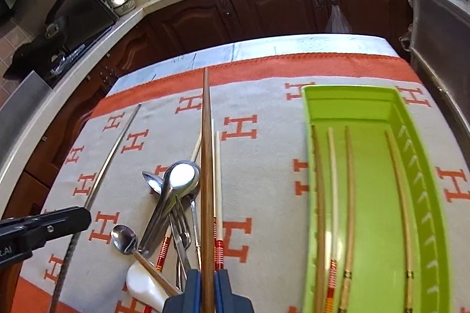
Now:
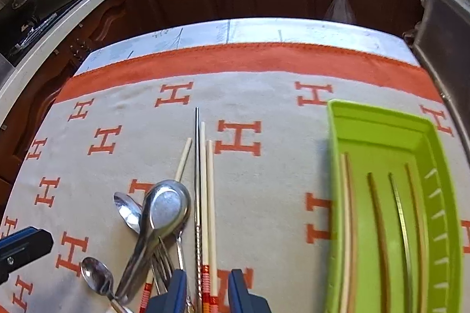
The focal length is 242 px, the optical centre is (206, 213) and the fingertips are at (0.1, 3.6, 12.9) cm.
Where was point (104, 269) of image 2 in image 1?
[131, 231]
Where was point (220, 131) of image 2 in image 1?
[226, 125]
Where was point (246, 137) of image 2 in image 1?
[246, 126]
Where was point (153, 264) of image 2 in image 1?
[172, 221]
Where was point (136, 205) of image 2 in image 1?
[160, 179]
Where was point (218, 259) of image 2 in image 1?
[223, 214]
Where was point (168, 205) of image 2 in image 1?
[184, 173]
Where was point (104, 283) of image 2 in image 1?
[130, 242]
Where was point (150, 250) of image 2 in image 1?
[169, 208]
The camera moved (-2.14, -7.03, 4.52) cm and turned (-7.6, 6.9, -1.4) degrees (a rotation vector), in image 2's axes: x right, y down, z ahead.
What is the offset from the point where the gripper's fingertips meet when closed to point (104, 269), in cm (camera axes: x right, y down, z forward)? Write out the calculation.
In image 1: (131, 231)
Lens distortion: significant, but it mostly cancels in the depth
Corrected for the turn = (131, 231) rotated by (7.6, -6.9, 1.4) degrees = (98, 197)
Disparity in y = 197 - 269 = -72 px
Pixels from centre = 197 - 213 = -16 px
Depth = (focal length × move down - pixels from centre × move ahead) / disparity = (242 × (-7.03) - (-16) × 4.52) / (-72) = (-1701.26 - (-72.32)) / (-72) = -1628.94 / (-72) = 22.6 cm
Right of the camera ≈ -10.3 cm
Down from the camera ≈ 5.7 cm
Offset = (right, down, depth) - fingertips = (-10.3, 5.7, 22.6) - (0.1, 3.6, 12.9) = (-10.4, 2.1, 9.7) cm
Between the fingers? no
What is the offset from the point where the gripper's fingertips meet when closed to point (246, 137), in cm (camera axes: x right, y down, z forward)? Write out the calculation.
In image 1: (246, 126)
Lens distortion: small
Corrected for the turn = (246, 126) rotated by (7.6, -6.9, 1.4) degrees = (221, 90)
Disparity in y = 90 - 137 = -47 px
Pixels from centre = 90 - 213 = -123 px
Depth = (focal length × move down - pixels from centre × move ahead) / disparity = (242 × (-7.03) - (-123) × 4.52) / (-47) = (-1701.26 - (-555.96)) / (-47) = -1145.3 / (-47) = 24.4 cm
Right of the camera ≈ 4.3 cm
Down from the camera ≈ -8.0 cm
Offset = (right, down, depth) - fingertips = (4.3, -8.0, 24.4) - (0.1, 3.6, 12.9) = (4.2, -11.6, 11.5) cm
Between the fingers? no
